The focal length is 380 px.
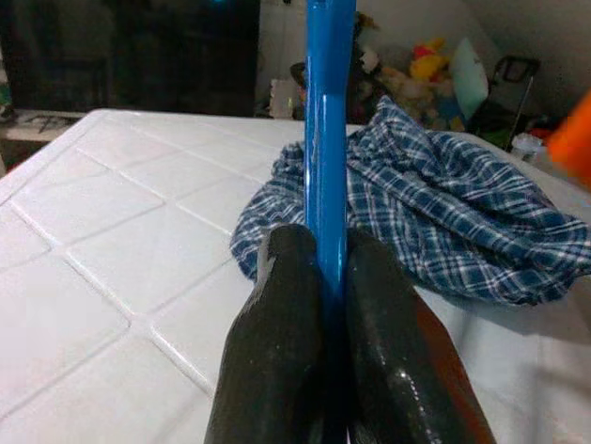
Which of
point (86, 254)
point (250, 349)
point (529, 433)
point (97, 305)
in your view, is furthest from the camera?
point (86, 254)

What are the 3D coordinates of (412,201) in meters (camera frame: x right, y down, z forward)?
(0.094, -0.016, 0.304)

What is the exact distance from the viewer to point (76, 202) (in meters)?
0.383

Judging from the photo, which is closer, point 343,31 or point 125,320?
point 343,31

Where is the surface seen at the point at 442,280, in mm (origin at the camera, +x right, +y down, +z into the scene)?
(110, 44, 283)

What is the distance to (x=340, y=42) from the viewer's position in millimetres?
89

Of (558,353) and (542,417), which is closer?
(542,417)

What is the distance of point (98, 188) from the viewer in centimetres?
41.7

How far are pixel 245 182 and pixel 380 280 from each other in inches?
16.47

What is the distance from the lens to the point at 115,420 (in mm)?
187

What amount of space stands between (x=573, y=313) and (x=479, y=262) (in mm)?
118

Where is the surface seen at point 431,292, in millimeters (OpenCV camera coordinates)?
(113, 58, 314)

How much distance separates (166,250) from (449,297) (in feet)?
0.784

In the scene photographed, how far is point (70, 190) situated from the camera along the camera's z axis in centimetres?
40.6

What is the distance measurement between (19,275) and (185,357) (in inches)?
5.88

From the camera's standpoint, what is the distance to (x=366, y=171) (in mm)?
329

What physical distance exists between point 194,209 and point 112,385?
21.7cm

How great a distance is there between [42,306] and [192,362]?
0.112 meters

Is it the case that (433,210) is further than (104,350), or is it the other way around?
(433,210)

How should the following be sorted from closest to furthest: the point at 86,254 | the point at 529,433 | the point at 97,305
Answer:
the point at 529,433 < the point at 97,305 < the point at 86,254

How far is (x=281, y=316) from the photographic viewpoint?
63mm

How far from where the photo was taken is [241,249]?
0.297m

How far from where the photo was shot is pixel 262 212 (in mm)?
335
